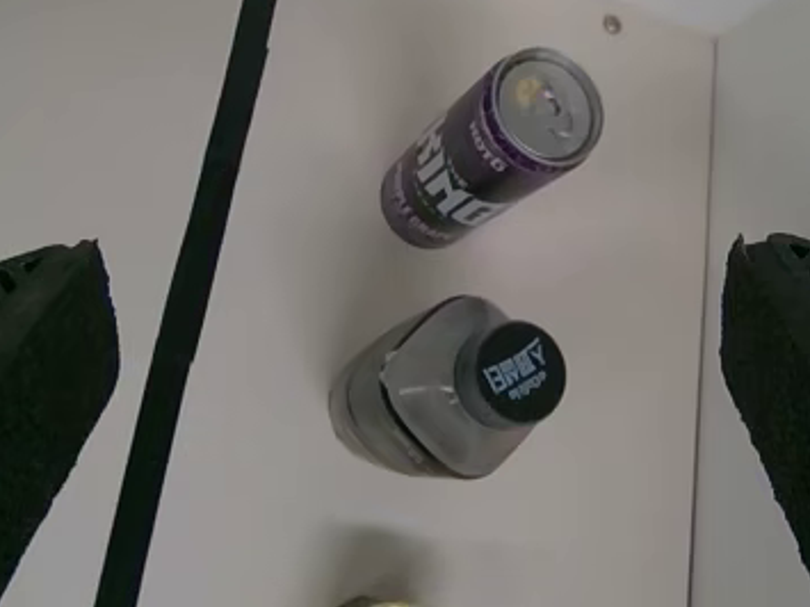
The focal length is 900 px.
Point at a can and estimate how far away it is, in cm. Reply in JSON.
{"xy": [523, 126], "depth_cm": 38.2}
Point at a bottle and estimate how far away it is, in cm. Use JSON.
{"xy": [452, 389], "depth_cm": 34.8}
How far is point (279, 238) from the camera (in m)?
0.48
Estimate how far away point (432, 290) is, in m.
0.51
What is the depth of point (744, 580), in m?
0.49
